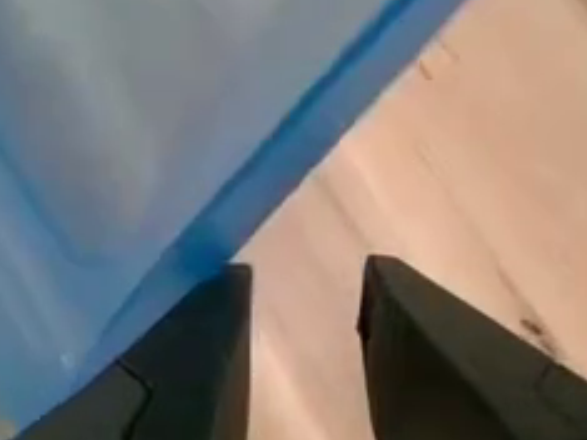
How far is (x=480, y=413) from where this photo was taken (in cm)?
7.1

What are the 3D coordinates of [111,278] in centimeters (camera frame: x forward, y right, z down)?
(20.3, -4.6, 1.5)

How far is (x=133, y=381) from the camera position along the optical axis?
0.071 meters

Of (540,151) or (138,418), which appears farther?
(540,151)

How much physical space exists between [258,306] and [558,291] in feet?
0.254

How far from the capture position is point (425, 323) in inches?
3.36

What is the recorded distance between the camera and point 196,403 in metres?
0.068

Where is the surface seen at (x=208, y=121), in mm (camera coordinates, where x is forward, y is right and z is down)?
(221, -24, -27)

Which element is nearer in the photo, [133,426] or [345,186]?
[133,426]

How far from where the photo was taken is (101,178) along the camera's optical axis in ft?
0.695

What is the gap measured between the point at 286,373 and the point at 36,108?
97mm

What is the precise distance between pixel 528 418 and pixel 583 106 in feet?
0.618

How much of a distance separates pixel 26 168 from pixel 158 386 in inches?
6.10

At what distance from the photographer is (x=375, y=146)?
0.225m

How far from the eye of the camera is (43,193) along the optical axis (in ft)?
0.686

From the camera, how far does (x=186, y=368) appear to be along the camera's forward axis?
7.4 centimetres

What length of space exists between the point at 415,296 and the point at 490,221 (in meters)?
0.134

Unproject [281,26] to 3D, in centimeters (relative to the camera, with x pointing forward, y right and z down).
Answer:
(23.4, -0.4, -5.6)

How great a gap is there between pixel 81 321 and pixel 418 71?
0.384ft

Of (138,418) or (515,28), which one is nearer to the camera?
(138,418)

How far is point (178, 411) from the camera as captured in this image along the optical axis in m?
0.067
